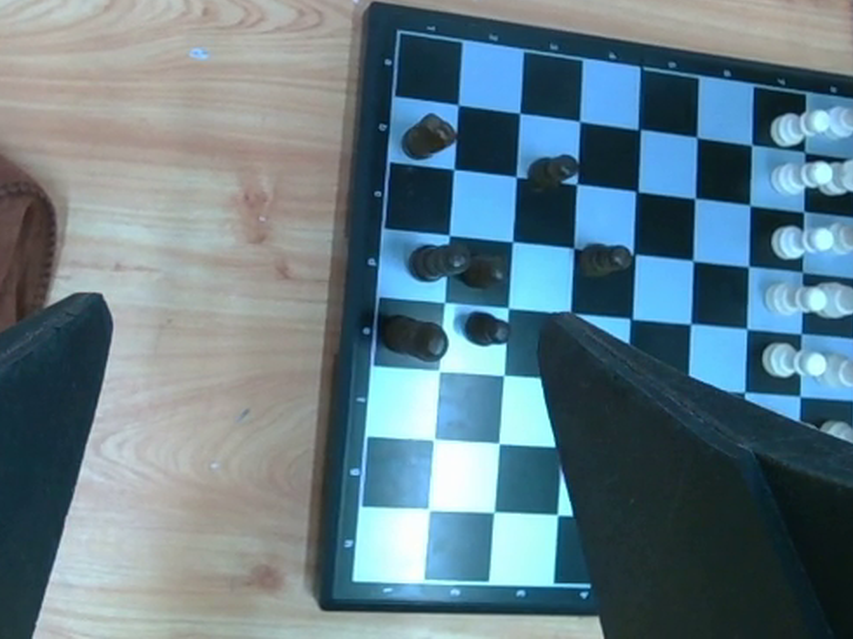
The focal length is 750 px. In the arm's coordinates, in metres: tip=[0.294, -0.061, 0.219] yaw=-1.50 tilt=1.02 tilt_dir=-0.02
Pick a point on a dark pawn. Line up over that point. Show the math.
Dark pawn: pixel (432, 134)
Spot straight below the gripper: (254, 329)
Offset right in the image: about 0.070 m
Offset up in the image: about 0.084 m
Image right, in the arm's axes = (cos(yaw), sin(yaw)) = (cos(-1.50), sin(-1.50)) = (0.071, -0.997)
Image up, in the arm's axes = (-sin(yaw), cos(yaw)) = (0.997, 0.071)
Move = offset right * image right + offset up * image up = 0.070 * (0.071, -0.997) + 0.084 * (0.997, 0.071) = (0.089, -0.064) m
New position = tip + move = (0.294, -0.061) + (0.089, -0.064) = (0.383, -0.125) m
Length of the move = sqrt(0.089^2 + (-0.064)^2) = 0.110 m
Lined up before moving (within 0.02 m)? 0.110 >= 0.02, so no
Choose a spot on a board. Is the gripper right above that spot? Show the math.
Board: pixel (448, 509)
Spot straight below the gripper: (254, 329)
Offset right in the image: about 0.091 m
Offset up in the image: about -0.080 m
Image right, in the arm's axes = (cos(yaw), sin(yaw)) = (cos(-1.50), sin(-1.50)) = (0.071, -0.997)
Image up, in the arm's axes = (-sin(yaw), cos(yaw)) = (0.997, 0.071)
Move = offset right * image right + offset up * image up = 0.091 * (0.071, -0.997) + (-0.080) * (0.997, 0.071) = (-0.073, -0.096) m
New position = tip + move = (0.294, -0.061) + (-0.073, -0.096) = (0.221, -0.157) m
Length of the move = sqrt((-0.073)^2 + (-0.096)^2) = 0.121 m
Lined up (within 0.02 m)? 0.121 >= 0.02, so no
